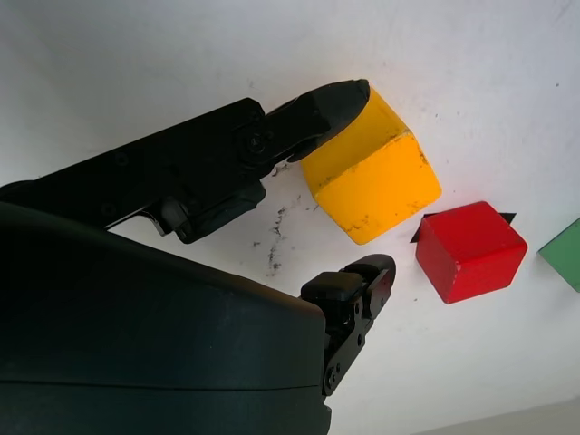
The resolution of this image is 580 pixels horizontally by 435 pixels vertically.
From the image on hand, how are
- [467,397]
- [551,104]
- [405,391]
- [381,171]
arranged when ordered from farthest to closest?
1. [467,397]
2. [405,391]
3. [551,104]
4. [381,171]

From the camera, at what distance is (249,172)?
90 mm

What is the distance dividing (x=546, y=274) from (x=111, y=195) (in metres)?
0.42

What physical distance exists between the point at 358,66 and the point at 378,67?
0.01 m

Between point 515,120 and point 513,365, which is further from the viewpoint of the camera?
point 513,365

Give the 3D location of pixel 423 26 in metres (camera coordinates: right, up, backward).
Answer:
(0.058, 0.088, -0.162)

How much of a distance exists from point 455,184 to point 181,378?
0.728 feet

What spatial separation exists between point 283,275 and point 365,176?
13.7 cm

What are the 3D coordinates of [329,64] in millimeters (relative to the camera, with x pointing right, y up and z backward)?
(15, 71, -164)

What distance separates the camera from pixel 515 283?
0.36 meters

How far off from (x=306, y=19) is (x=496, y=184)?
17.7 centimetres

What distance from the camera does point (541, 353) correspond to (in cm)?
55.9

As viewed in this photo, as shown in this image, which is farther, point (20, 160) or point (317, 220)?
point (317, 220)

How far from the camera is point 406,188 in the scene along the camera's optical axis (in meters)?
0.16

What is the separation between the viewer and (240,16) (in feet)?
0.47

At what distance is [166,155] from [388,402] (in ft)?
1.90

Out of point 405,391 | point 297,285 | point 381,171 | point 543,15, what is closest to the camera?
point 381,171

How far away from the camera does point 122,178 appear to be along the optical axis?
7.5cm

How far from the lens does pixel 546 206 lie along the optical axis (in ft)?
0.92

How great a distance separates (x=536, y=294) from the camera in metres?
0.39

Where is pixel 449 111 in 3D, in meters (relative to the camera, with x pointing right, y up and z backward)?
(0.084, 0.060, -0.196)

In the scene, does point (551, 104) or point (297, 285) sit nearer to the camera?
point (551, 104)

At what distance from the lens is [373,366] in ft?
1.40
